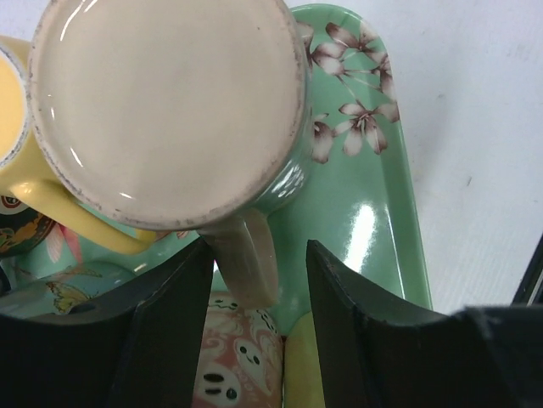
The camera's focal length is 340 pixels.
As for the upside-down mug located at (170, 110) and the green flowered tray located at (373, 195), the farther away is the green flowered tray.
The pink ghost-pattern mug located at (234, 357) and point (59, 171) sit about 0.104 metres from each other.
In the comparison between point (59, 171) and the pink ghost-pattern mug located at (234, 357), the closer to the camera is point (59, 171).
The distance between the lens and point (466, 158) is 0.214 metres.
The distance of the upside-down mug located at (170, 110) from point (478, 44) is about 0.214 metres.
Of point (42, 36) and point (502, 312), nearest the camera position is point (502, 312).
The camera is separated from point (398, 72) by 0.213 metres.
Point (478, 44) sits 0.208 metres from the camera.
